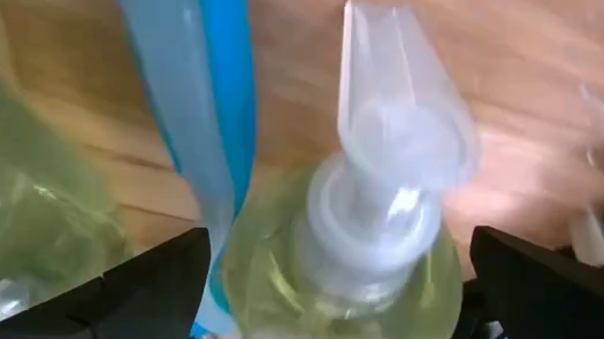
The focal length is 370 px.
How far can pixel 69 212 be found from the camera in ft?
0.479

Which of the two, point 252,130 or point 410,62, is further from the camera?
point 252,130

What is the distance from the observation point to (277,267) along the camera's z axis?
0.327 feet

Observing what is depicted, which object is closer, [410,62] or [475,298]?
[410,62]

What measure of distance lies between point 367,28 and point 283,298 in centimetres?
6.9

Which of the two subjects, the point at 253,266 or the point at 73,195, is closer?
the point at 253,266

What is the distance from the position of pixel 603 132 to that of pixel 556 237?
7.2 centimetres

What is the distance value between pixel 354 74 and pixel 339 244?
1.53 inches

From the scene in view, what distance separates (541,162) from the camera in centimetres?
11.1

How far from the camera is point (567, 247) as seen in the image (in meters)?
0.156

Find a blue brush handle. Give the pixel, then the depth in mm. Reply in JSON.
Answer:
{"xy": [207, 107], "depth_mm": 94}

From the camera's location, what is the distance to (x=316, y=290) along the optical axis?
9.6 cm

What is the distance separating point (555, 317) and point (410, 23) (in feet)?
0.221

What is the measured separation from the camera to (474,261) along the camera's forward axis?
0.343 feet

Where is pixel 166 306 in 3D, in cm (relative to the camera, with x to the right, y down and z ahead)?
(-2.9, 3.0, 8.1)

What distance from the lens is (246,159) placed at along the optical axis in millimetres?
110

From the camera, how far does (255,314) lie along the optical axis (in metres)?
0.098

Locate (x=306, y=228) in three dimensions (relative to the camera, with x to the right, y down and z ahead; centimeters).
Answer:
(0.1, 1.5, 9.4)
